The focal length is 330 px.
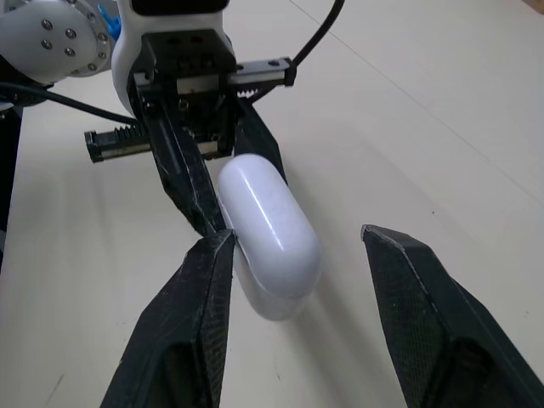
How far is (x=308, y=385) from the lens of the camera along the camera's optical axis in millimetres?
183

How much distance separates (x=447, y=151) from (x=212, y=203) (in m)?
0.252

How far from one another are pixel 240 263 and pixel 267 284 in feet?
0.048

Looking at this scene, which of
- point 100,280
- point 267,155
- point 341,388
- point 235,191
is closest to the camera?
point 235,191

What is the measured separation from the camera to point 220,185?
11.4cm

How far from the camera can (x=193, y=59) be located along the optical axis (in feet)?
0.467

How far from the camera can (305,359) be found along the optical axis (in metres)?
0.192

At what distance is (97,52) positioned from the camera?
0.707 ft

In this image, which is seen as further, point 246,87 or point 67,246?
point 67,246

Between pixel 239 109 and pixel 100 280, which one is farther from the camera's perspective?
pixel 100 280

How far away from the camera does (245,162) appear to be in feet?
0.369

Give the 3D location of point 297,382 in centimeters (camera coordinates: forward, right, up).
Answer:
(18.5, 1.4, -9.9)

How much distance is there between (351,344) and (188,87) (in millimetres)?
165

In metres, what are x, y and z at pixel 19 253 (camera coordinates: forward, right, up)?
(0.256, -0.197, -0.038)

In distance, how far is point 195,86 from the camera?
14.8cm

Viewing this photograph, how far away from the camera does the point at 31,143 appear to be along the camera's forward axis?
342 millimetres

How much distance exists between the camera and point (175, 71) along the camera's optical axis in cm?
13.9

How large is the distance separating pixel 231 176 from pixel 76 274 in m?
0.193

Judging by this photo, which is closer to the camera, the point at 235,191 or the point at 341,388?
the point at 235,191

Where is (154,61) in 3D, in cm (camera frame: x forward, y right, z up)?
(13.6, -4.9, 5.9)

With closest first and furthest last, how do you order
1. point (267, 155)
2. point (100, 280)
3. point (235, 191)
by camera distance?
point (235, 191), point (267, 155), point (100, 280)

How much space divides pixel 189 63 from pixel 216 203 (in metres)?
0.070

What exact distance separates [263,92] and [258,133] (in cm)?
3.6
